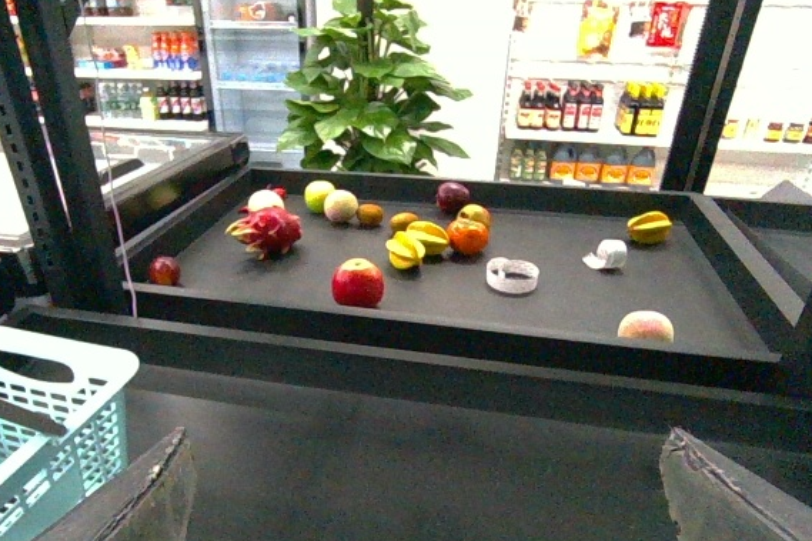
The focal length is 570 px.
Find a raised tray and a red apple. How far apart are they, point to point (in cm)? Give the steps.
Raised tray: pixel (554, 317), depth ~ 98.6 cm
Red apple: pixel (358, 281), depth ~ 99.6 cm
Difference across the image ~ 34.5 cm
Depth difference = 99.6 - 98.6 = 1.0 cm
Total distance = sqrt(difference across the image**2 + depth difference**2) = sqrt(34.5**2 + 1.0**2) = 34.5 cm
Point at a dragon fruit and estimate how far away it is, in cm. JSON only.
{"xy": [266, 229], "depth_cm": 117.8}
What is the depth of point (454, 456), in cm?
70.9
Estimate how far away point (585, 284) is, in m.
1.090
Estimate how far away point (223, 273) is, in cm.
115.4
